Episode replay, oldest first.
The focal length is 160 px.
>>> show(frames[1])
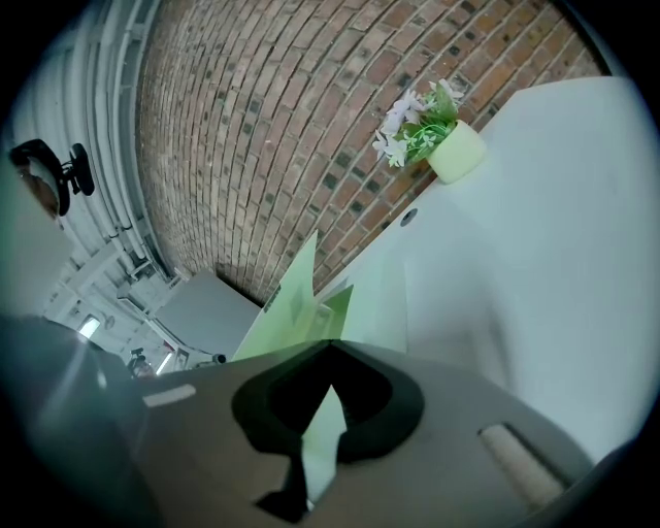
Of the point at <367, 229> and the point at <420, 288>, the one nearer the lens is the point at <420, 288>.
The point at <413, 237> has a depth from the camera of 29.8 cm.
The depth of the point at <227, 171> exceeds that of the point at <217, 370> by 46.6 cm.
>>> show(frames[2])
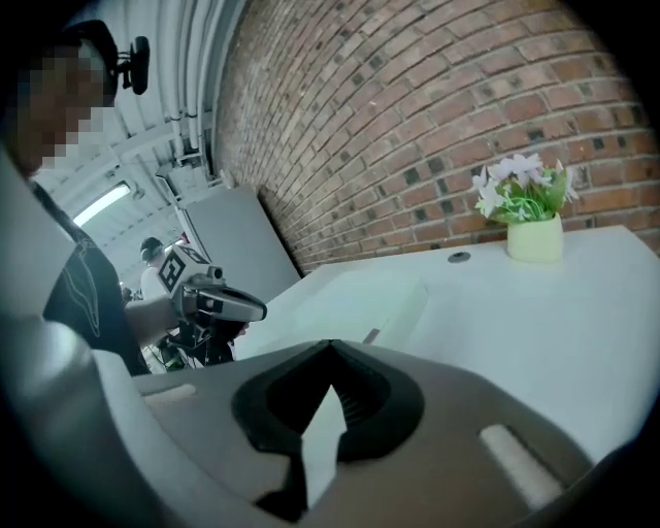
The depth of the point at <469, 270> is 26.9 cm.
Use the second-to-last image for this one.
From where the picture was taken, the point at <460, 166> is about 21.4 cm away.
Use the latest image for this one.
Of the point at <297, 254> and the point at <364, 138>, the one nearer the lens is the point at <364, 138>.
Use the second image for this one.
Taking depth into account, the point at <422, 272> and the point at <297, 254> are 97.9 cm apart.
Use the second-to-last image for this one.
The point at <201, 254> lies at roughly 101.1 cm from the camera.
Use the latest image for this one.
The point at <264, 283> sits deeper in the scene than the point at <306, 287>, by 33.4 cm.
